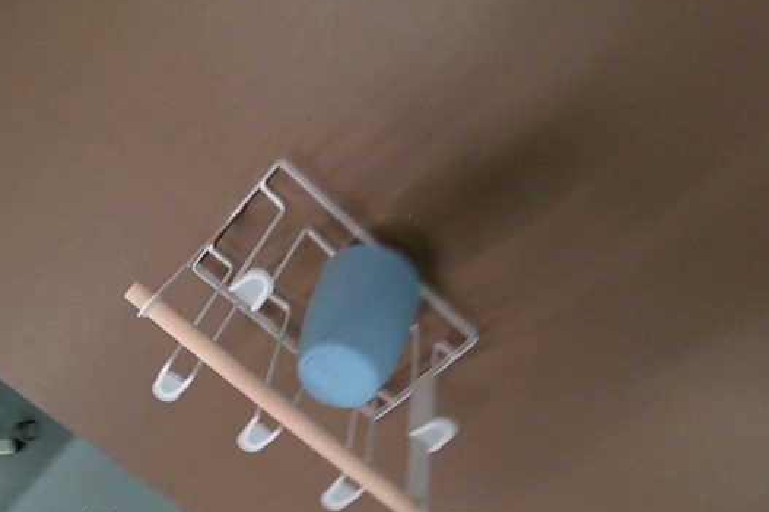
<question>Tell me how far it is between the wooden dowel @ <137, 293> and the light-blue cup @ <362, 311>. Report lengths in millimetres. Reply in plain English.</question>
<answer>~139 mm</answer>
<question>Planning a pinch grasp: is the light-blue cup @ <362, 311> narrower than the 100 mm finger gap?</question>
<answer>Yes</answer>
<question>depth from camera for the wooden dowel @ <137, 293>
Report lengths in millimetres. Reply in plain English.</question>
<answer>Estimated at 329 mm.</answer>
